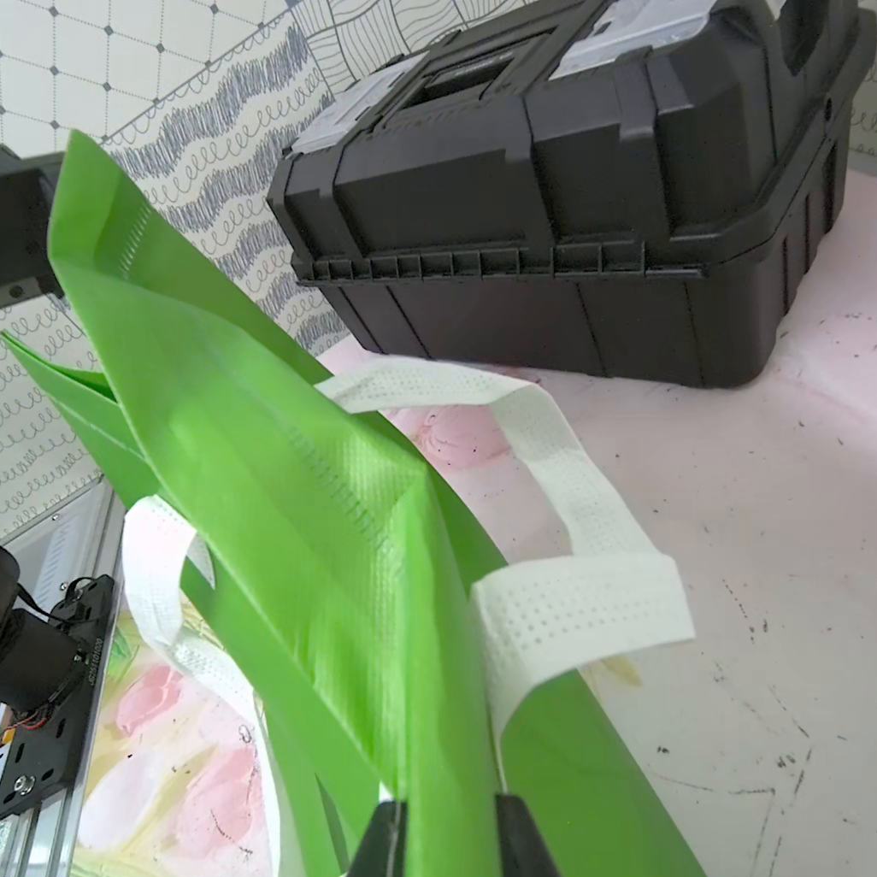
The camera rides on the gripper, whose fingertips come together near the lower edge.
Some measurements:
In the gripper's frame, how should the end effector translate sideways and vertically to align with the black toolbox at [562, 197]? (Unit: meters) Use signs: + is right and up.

[0.063, 0.086]

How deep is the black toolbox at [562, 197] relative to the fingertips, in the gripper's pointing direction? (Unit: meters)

0.295

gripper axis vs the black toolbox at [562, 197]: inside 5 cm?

No

